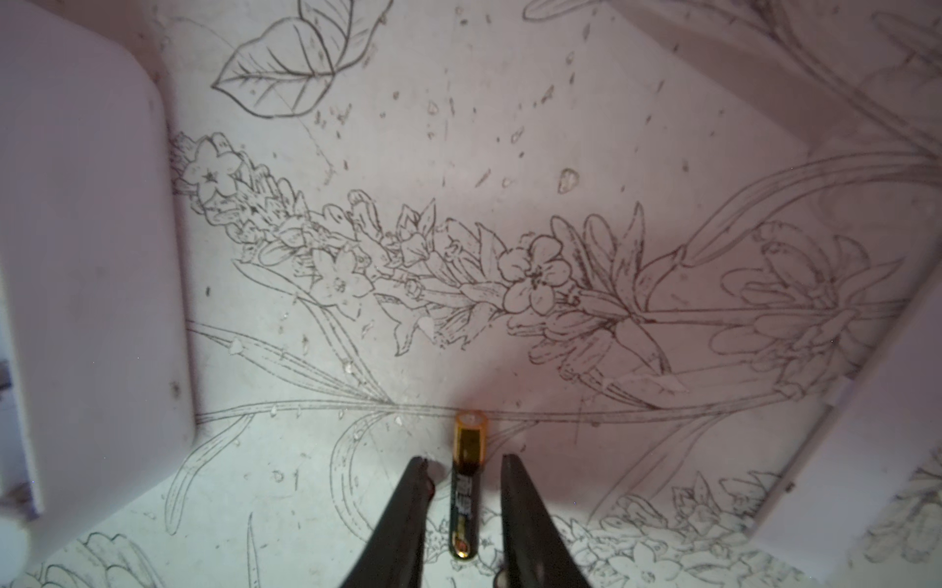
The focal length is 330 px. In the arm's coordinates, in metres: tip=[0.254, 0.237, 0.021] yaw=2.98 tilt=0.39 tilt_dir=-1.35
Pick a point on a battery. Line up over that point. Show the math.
Battery: pixel (466, 489)
Spot straight below the gripper: (467, 464)
Offset right in the picture ≈ 0.000 m
Offset up in the picture ≈ -0.008 m
Picture right, in the arm's axes = (cos(yaw), sin(yaw)) = (cos(2.98), sin(2.98)) = (-0.987, 0.161)
Picture up, in the arm's axes = (-sin(yaw), cos(yaw)) = (-0.161, -0.987)
Move = offset right × picture right + offset up × picture up = 0.000 × (-0.987, 0.161) + (-0.008) × (-0.161, -0.987) = (0.001, 0.008) m
Goal = tip + move = (0.254, 0.237) + (0.001, 0.008) = (0.255, 0.245) m
Distance to move = √(0.001² + 0.008²) = 0.008 m
Lined up already (within 0.02 m)? 0.008 < 0.02, so yes
